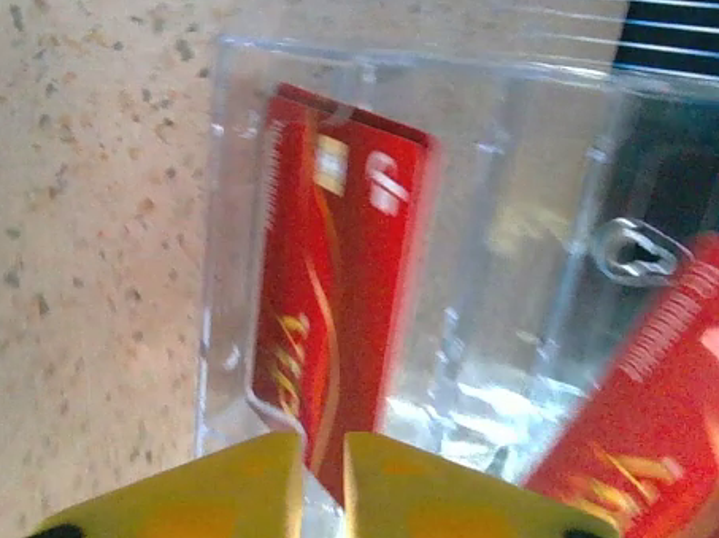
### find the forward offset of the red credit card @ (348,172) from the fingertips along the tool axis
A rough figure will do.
5 centimeters.

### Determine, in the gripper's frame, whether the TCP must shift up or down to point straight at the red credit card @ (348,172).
Up.

